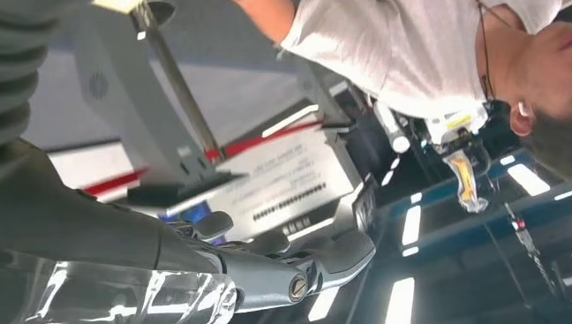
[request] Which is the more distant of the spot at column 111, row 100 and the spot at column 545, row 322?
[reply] Of the spot at column 111, row 100 and the spot at column 545, row 322, the camera is farther from the spot at column 545, row 322.
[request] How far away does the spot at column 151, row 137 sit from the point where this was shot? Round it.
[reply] The spot at column 151, row 137 has a depth from the camera of 4 feet.
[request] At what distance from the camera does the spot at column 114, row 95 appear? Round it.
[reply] The camera sees the spot at column 114, row 95 at a depth of 4 feet.
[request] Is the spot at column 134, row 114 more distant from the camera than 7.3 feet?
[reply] Nope
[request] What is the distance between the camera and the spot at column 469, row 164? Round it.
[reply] The depth of the spot at column 469, row 164 is 6 feet.
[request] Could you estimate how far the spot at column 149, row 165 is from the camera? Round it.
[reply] Measured from the camera, the spot at column 149, row 165 is 4 feet away.
